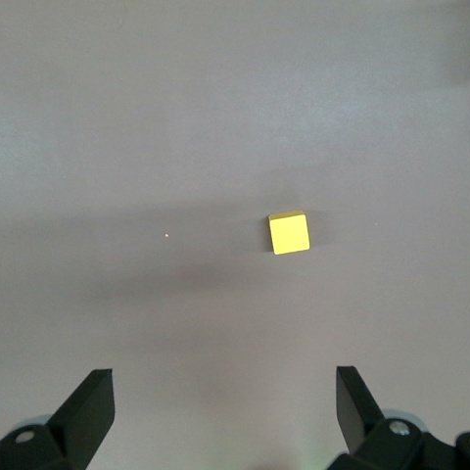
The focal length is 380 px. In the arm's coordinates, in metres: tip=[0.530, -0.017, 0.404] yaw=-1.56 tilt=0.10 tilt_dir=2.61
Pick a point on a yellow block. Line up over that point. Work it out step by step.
Yellow block: pixel (288, 225)
Spot straight below the gripper: (254, 220)
Error right in the picture ~ 0.047 m
Error up in the picture ~ -0.001 m
Picture right, in the arm's axes = (cos(yaw), sin(yaw)) = (cos(-1.56), sin(-1.56)) = (0.011, -1.000)
Picture up, in the arm's axes = (-sin(yaw), cos(yaw)) = (1.000, 0.011)
Move = error right * picture right + error up * picture up = 0.047 * (0.011, -1.000) + (-0.001) * (1.000, 0.011) = (0.000, -0.047) m
New position = tip + move = (0.530, -0.017) + (0.000, -0.047) = (0.530, -0.064) m
Distance to move = sqrt(0.000**2 + (-0.047)**2) = 0.047 m
Already lined up (within 0.02 m)? 0.047 >= 0.02, so no
